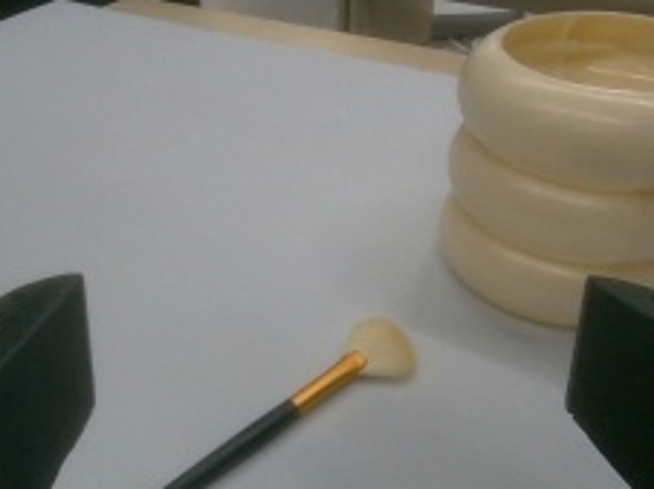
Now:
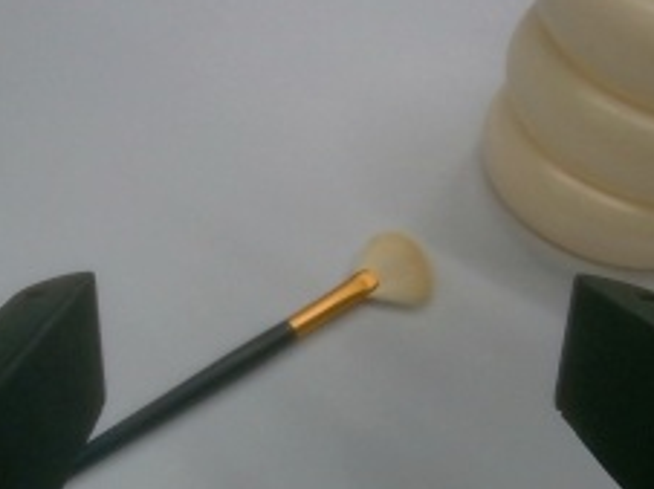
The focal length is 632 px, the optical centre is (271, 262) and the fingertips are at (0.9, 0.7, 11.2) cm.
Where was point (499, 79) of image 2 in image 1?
[445, 189]
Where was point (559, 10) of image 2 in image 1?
[483, 121]
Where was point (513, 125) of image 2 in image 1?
[464, 219]
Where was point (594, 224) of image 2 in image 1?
[546, 290]
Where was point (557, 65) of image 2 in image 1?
[489, 163]
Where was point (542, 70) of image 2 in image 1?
[478, 170]
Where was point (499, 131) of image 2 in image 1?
[452, 228]
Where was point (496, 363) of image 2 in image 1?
[485, 419]
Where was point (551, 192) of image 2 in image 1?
[505, 269]
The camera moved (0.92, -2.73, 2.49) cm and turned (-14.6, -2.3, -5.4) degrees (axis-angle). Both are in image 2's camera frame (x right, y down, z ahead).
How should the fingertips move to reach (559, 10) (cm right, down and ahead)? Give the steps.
Match in image 1: (483, 121)
Lens distortion: small
Corrected for the turn = (483, 121) rotated by (14.6, 2.3, 5.4) degrees = (555, -41)
Parallax in y = -41 - 10 = -51 px
Pixels from centre = -41 - 262 = -303 px
Depth = (focal length * move down - pixels from centre * move ahead) / parallax = (632 * (-2.73) - (-303) * 2.49) / (-51) = (-1725.36 - (-754.47)) / (-51) = -970.89 / (-51) = 19.0 cm
Right of the camera = (x - centre x) * depth / focal length = (559 - 271) * 19.0 / 632 = 8.7 cm
Down from the camera = (y - centre y) * depth / focal length = (10 - 262) * 19.0 / 632 = -7.6 cm
Offset = (right, down, depth) - fingertips = (8.7, -7.6, 19.0) - (0.9, 0.7, 11.2) = (7.8, -8.3, 7.8) cm
Would the fingertips close on that exact spot? no
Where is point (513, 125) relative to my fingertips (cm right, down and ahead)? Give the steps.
Match in image 1: (464, 219)
Lens distortion: small
Corrected for the turn = (464, 219) rotated by (14.6, 2.3, 5.4) degrees = (514, 70)
Parallax in y = 70 - 125 = -55 px
Pixels from centre = 70 - 262 = -192 px
Depth = (focal length * move down - pixels from centre * move ahead) / parallax = (632 * (-2.73) - (-192) * 2.49) / (-55) = (-1725.36 - (-478.08)) / (-55) = -1247.28 / (-55) = 22.7 cm
Right of the camera = (x - centre x) * depth / focal length = (513 - 271) * 22.7 / 632 = 8.7 cm
Down from the camera = (y - centre y) * depth / focal length = (125 - 262) * 22.7 / 632 = -4.9 cm
Offset = (right, down, depth) - fingertips = (8.7, -4.9, 22.7) - (0.9, 0.7, 11.2) = (7.8, -5.6, 11.5) cm
Would the fingertips close on that exact spot? no
